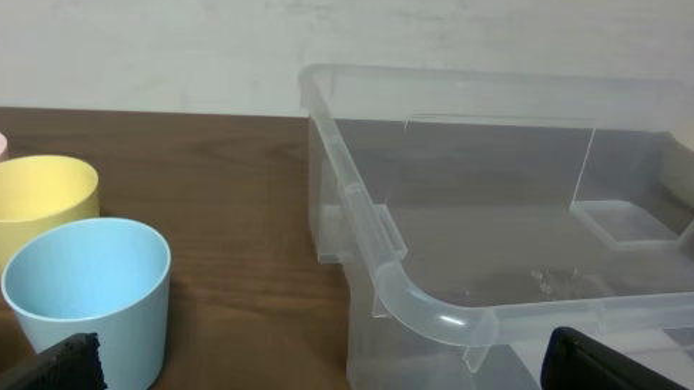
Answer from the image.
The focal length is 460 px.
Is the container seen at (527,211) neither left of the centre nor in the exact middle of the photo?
yes
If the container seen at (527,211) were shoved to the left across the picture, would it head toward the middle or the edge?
the middle
